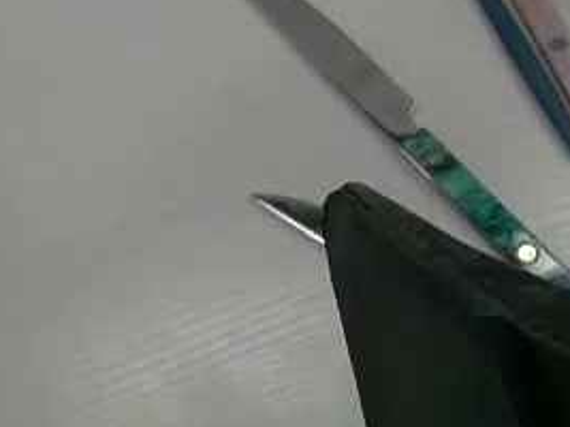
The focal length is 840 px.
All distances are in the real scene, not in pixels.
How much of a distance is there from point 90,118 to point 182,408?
123mm

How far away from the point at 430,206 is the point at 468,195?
14 millimetres

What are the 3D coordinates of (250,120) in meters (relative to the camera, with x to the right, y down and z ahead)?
(-0.014, -0.038, 0.342)

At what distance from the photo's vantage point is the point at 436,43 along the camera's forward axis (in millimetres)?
345

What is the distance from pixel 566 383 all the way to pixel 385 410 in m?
0.053

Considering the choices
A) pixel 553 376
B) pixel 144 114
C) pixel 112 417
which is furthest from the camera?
pixel 144 114

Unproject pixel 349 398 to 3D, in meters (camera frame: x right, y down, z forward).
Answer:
(0.021, 0.065, 0.316)

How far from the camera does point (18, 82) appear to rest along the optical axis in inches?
13.90

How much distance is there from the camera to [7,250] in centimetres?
33.6

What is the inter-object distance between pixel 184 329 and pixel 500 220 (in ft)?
0.402

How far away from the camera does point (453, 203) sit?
1.075ft

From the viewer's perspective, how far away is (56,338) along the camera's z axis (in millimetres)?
327

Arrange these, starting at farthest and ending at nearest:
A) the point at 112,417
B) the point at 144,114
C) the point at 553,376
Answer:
the point at 144,114 > the point at 112,417 > the point at 553,376

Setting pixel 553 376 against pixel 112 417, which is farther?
pixel 112 417

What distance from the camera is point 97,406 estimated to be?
32.0 centimetres

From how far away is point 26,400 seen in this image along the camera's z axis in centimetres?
32.2

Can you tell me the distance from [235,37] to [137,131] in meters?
0.058

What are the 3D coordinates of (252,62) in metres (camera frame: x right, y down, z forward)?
(-0.014, -0.063, 0.348)

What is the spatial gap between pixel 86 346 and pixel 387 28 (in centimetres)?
17.6

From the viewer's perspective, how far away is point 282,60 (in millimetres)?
347

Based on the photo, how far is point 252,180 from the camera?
33.7 cm
